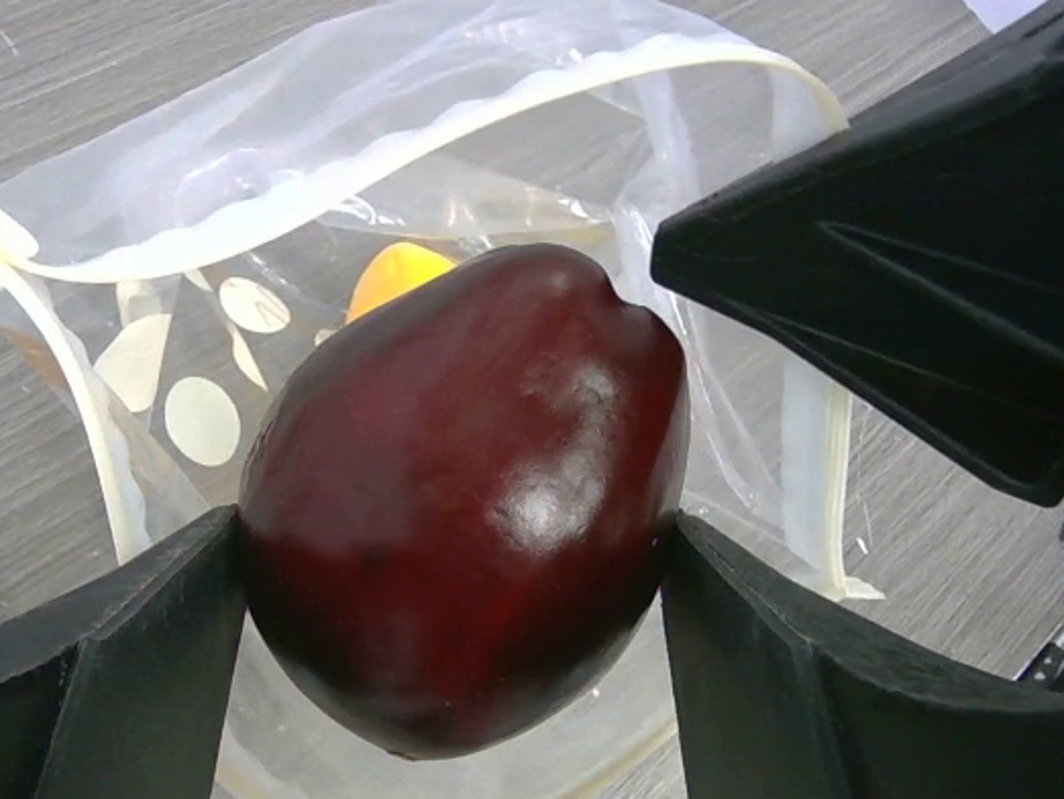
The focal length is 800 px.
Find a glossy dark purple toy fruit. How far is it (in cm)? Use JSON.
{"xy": [461, 486], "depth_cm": 11.3}
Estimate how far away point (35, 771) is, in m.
0.07
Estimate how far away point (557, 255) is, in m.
0.13
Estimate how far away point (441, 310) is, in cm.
12.6
